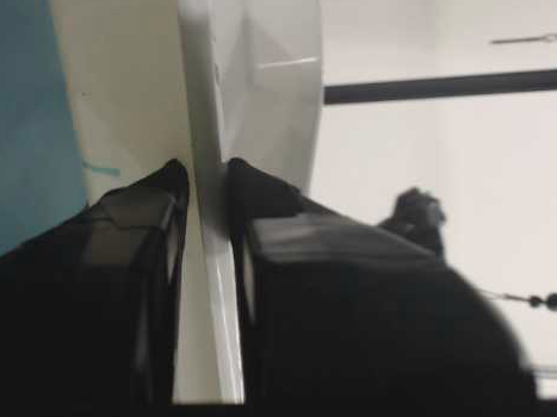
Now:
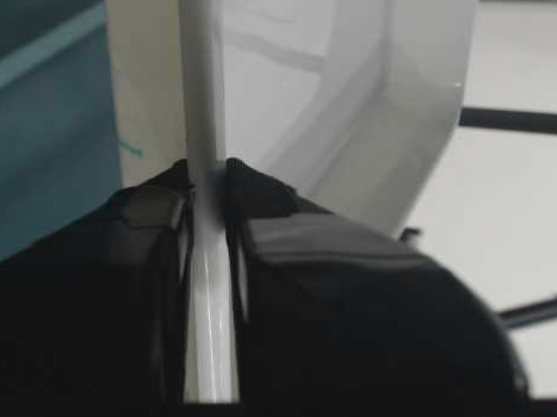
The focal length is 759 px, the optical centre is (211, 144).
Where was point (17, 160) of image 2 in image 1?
out of view
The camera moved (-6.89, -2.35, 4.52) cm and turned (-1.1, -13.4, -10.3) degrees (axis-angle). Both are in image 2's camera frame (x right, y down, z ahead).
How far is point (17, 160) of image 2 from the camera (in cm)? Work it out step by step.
Match in image 1: out of view, so can't triangulate
Depth ~ 35.3 cm
